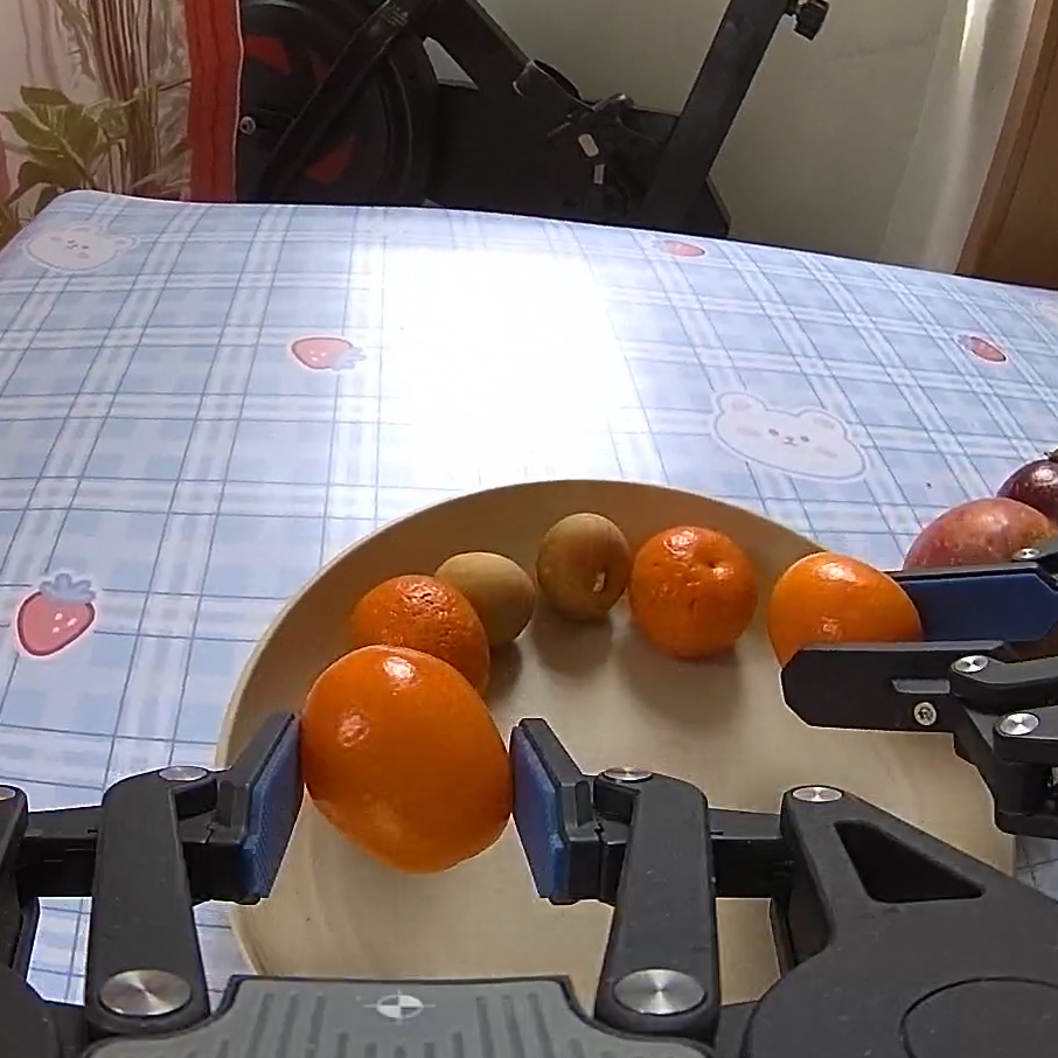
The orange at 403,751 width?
3.1cm
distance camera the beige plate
22.1cm
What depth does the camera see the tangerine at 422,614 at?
20.2cm
